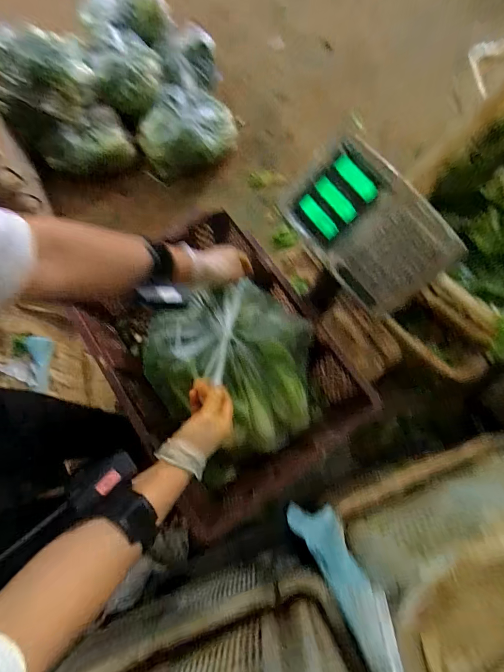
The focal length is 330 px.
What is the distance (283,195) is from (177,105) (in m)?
0.54

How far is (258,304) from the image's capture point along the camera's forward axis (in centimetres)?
52.5

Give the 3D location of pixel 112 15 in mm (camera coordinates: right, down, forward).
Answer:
(-604, -1384, 1426)

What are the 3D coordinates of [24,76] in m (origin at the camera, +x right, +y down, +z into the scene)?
(-0.768, -0.876, 1.115)

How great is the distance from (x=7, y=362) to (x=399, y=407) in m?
1.47

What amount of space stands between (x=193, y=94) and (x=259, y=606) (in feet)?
5.21

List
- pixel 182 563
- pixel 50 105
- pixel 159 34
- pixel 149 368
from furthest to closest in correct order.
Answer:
1. pixel 159 34
2. pixel 50 105
3. pixel 182 563
4. pixel 149 368

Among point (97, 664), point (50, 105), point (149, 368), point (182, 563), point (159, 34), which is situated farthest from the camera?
point (159, 34)

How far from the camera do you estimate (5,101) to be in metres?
1.15

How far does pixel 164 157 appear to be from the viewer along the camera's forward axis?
54.68 inches

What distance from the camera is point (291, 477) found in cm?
108.8

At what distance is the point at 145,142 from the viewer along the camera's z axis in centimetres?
135.8

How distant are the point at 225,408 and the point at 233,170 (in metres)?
1.24

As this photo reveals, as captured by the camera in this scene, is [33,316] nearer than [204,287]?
No

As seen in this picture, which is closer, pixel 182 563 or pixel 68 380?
pixel 182 563

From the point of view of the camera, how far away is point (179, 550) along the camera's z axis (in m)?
1.04

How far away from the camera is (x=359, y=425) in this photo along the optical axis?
1.29m

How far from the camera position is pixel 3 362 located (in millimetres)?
1208

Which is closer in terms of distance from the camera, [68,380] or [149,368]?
[149,368]

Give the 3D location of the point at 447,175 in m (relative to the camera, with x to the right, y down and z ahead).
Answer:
(0.554, -0.454, 0.935)

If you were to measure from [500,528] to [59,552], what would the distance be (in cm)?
44.2

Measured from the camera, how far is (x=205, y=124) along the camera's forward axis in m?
1.32

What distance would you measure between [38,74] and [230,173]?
73.4cm
